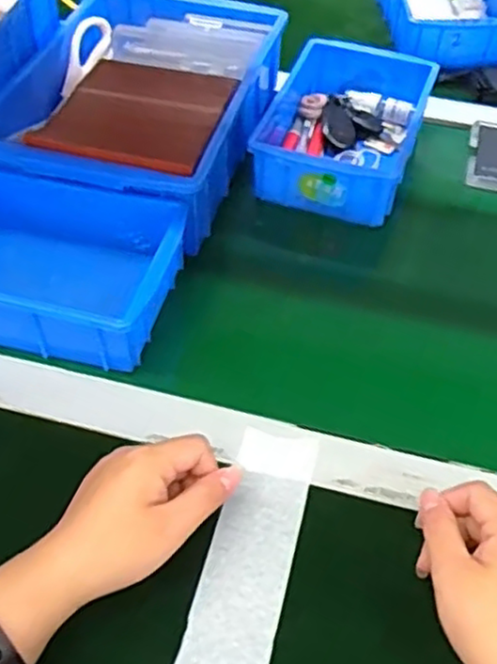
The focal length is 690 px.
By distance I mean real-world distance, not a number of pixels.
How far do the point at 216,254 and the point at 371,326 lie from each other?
147mm

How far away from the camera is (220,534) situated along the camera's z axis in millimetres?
432

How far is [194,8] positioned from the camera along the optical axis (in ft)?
2.358

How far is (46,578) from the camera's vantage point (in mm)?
367

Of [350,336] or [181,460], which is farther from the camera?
[350,336]

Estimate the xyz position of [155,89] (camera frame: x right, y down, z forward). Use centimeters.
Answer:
(-8.5, -22.2, 64.2)

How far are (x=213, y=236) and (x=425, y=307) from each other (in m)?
0.193

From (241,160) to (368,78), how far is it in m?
0.171

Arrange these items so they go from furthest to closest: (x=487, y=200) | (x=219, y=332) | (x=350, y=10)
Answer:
(x=350, y=10), (x=487, y=200), (x=219, y=332)

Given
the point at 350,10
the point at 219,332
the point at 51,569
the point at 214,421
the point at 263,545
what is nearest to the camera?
the point at 51,569

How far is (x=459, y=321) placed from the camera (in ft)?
1.949

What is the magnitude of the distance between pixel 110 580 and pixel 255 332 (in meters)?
0.253

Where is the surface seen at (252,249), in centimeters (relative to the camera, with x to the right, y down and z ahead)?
(0.4, -7.0, 59.4)

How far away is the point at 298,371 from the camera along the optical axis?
22.88 inches

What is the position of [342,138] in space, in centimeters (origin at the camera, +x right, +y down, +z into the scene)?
(9.2, -18.8, 67.7)

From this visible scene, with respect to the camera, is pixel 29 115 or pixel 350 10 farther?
pixel 350 10

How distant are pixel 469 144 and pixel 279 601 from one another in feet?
1.619

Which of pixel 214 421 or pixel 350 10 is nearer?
pixel 214 421

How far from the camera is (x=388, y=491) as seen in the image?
1.482 feet

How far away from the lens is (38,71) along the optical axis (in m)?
0.637

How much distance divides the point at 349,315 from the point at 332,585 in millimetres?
254

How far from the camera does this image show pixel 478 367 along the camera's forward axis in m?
0.586

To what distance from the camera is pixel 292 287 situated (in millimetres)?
594
